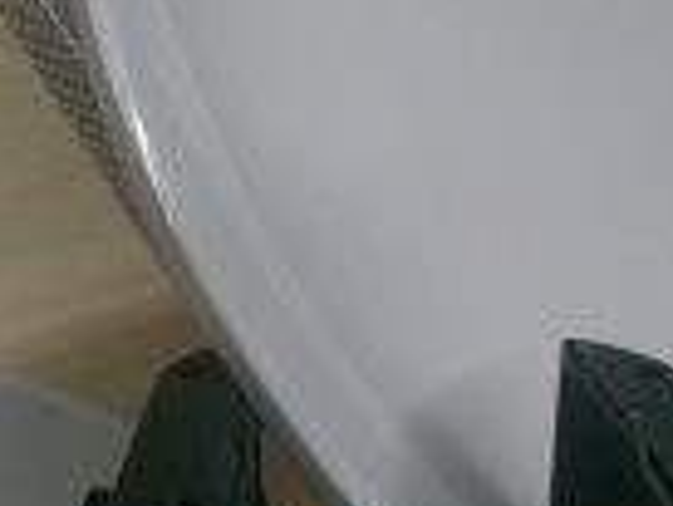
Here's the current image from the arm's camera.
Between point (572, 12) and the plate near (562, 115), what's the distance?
approx 22 millimetres
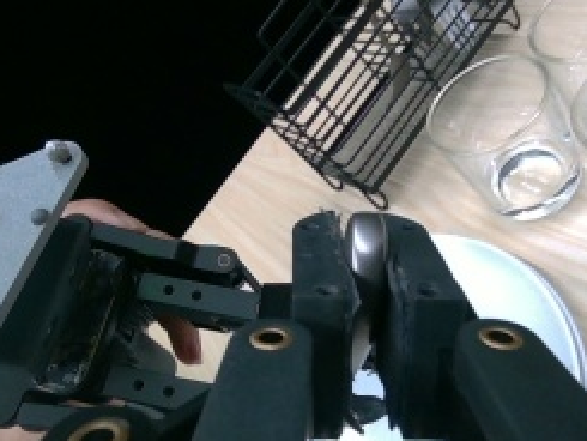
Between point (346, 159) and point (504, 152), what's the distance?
approx 213 millimetres
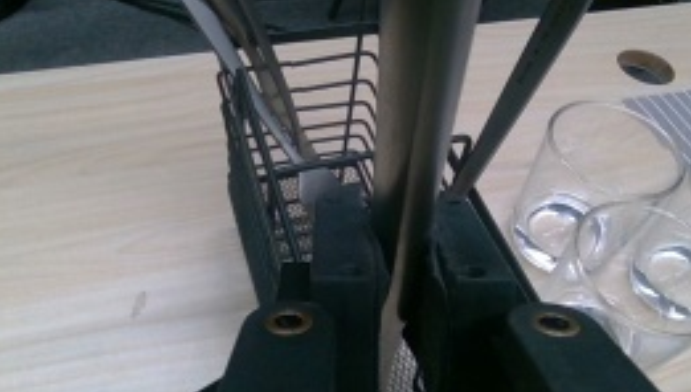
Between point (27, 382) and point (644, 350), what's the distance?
approx 295 millimetres
